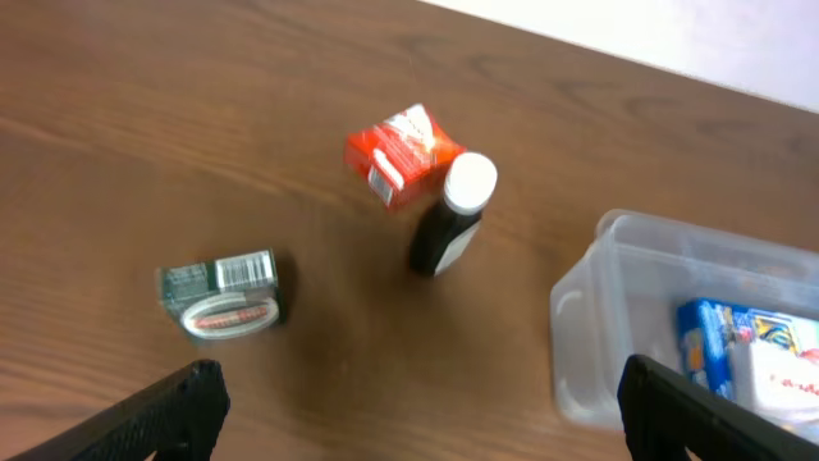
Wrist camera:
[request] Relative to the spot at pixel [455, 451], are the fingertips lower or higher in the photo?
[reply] higher
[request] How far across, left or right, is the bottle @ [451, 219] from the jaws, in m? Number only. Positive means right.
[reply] 0.026
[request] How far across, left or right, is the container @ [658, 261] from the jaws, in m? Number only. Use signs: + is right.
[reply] 0.190
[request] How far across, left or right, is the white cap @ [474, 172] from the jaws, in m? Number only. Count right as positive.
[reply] 0.039
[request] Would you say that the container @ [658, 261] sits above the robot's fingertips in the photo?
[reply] yes
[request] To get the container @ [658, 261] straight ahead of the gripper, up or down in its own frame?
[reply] down
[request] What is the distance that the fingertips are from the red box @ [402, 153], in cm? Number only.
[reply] 28.1
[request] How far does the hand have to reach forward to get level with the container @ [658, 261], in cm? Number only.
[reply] 20.6
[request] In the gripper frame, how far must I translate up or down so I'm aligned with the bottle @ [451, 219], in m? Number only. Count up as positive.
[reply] -0.044
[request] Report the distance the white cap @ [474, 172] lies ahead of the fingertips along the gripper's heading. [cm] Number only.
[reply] 17.9
